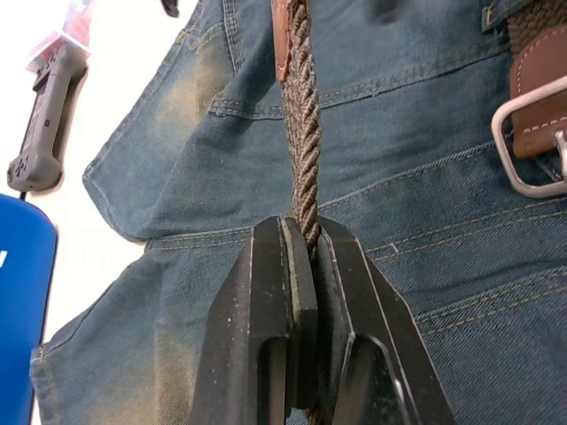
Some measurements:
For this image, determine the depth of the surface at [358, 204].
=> 17.3 cm
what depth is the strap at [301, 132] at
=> 8.5 cm
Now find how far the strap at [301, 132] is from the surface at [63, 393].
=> 25.9 cm
